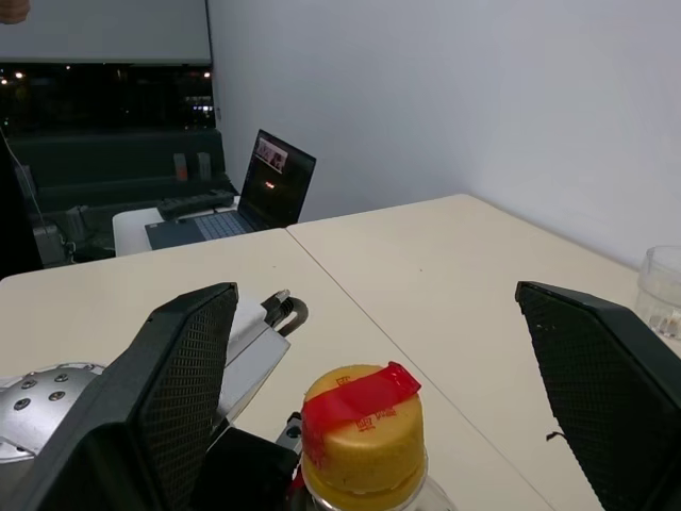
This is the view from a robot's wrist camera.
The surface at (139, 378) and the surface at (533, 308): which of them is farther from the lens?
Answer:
surface at (533, 308)
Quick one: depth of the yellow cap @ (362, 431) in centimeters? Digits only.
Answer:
9.8
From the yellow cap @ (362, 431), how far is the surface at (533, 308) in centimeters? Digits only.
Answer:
4.9
